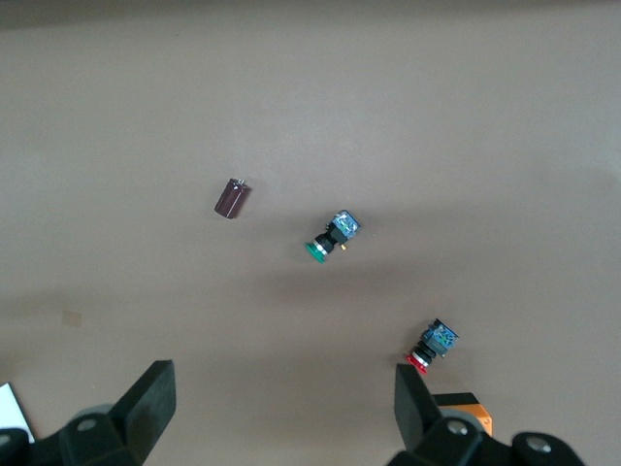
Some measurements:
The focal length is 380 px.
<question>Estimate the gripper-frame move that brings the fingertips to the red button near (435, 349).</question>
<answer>19.3 cm to the right; 15.1 cm down; 36.5 cm forward</answer>
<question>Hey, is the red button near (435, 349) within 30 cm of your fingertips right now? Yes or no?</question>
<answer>no</answer>
